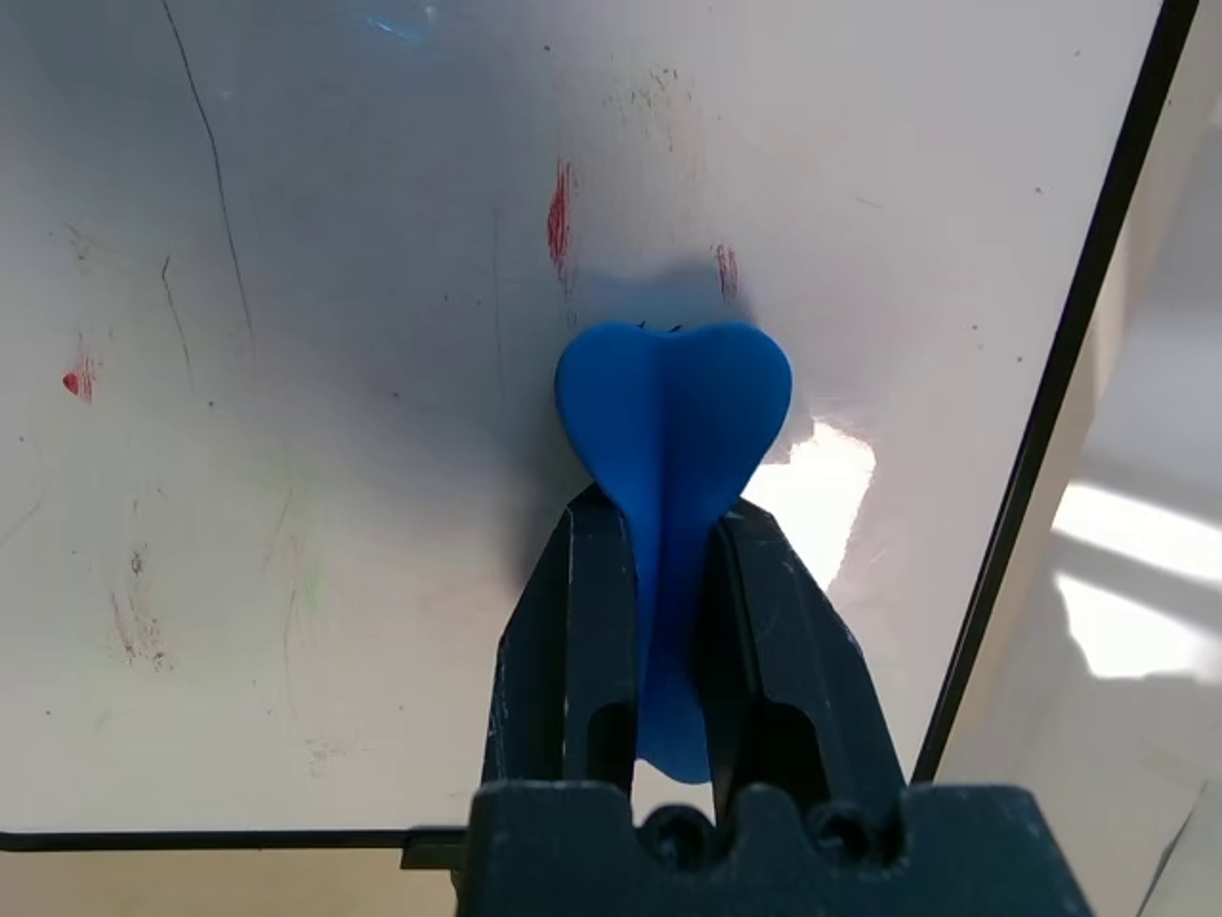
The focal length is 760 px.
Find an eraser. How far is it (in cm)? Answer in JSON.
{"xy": [673, 411], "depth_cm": 10.9}
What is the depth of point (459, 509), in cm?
13.9
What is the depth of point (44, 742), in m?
0.14
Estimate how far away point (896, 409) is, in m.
0.15
